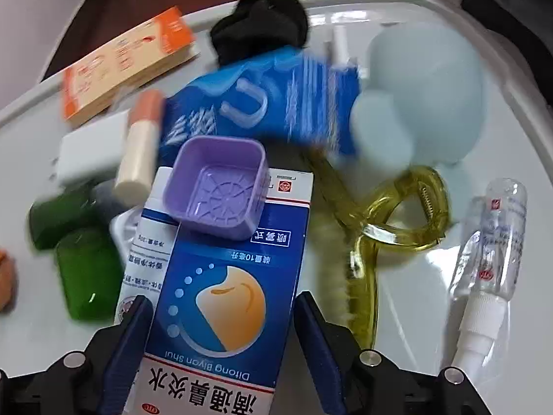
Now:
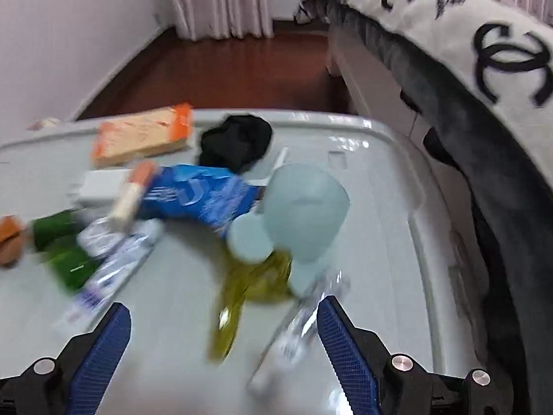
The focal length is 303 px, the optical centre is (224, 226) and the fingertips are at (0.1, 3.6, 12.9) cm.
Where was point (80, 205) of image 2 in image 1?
[68, 188]
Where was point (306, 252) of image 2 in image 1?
[455, 149]
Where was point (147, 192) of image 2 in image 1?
[163, 133]
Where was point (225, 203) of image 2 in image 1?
[315, 99]
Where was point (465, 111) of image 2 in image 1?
out of view
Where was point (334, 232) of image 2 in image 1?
[482, 112]
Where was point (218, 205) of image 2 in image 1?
[307, 105]
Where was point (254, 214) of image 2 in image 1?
[377, 97]
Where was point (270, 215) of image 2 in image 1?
[398, 95]
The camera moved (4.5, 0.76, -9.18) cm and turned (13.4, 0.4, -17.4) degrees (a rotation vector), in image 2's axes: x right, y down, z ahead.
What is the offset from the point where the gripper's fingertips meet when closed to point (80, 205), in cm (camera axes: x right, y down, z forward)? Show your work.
In image 1: (68, 188)
Lens distortion: too large to triangulate
Depth by eye ~ 26.2 cm
Right of the camera ~ -13.6 cm
Down from the camera ~ -2.0 cm
Offset = (right, down, depth) - fingertips = (-13.6, -2.0, 26.2) - (0.1, 3.6, 12.9) = (-13.7, -5.6, 13.3) cm
If I closed now, would that point be between the fingertips? no
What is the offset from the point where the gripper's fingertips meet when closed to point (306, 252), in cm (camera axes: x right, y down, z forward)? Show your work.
In image 1: (455, 149)
Lens distortion: too large to triangulate
Depth by eye ~ 18.6 cm
Right of the camera ~ 5.2 cm
Down from the camera ~ 1.7 cm
Offset = (right, down, depth) - fingertips = (5.2, 1.7, 18.6) - (0.1, 3.6, 12.9) = (5.1, -1.9, 5.7) cm
If I closed now, would that point be between the fingertips? no
